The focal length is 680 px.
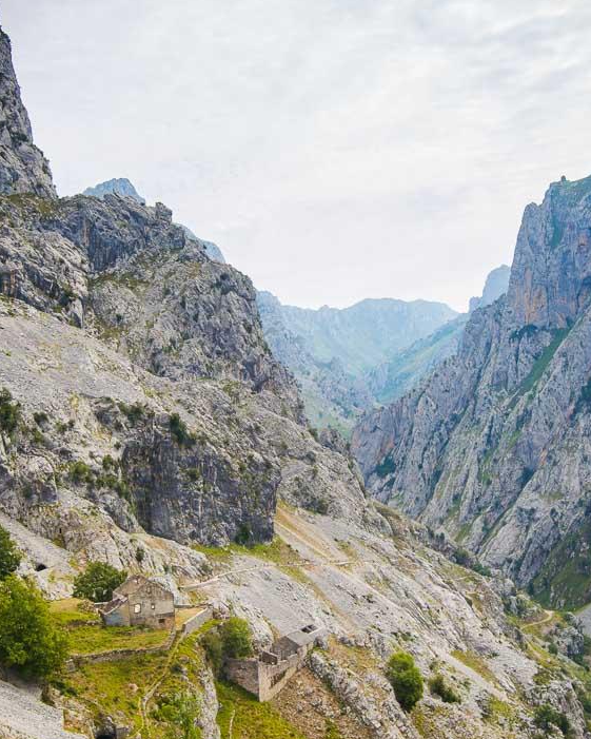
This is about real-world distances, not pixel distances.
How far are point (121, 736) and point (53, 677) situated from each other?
637 centimetres

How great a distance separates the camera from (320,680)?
65228 mm

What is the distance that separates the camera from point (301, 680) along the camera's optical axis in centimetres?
6394

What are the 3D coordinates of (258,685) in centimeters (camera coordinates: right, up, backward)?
(-322, -2783, -5753)

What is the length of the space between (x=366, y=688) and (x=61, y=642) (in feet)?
116

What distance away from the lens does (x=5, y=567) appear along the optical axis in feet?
204

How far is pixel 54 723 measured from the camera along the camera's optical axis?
124 feet

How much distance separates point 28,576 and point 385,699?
38211mm

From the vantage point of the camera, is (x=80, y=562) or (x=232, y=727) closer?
(x=232, y=727)

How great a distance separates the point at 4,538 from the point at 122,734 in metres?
28.8

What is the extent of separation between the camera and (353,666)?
2846 inches

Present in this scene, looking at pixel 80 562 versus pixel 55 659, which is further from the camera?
pixel 80 562

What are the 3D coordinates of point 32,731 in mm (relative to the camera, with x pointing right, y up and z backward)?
(-13921, -19218, -35188)

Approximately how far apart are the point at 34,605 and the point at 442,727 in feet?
167

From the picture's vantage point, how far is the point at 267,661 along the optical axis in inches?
2342

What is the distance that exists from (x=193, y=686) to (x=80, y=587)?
19.4 meters

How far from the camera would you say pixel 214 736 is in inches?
1922

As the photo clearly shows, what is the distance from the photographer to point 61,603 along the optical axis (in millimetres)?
62263

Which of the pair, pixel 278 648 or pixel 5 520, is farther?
pixel 5 520

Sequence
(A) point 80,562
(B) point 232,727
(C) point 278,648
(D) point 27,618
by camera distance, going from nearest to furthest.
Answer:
(D) point 27,618, (B) point 232,727, (C) point 278,648, (A) point 80,562

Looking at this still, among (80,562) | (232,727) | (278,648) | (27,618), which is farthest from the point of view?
(80,562)

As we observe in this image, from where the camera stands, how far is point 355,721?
60.1 metres

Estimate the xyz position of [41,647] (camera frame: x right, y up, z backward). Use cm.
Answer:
(-1537, -1699, -4068)
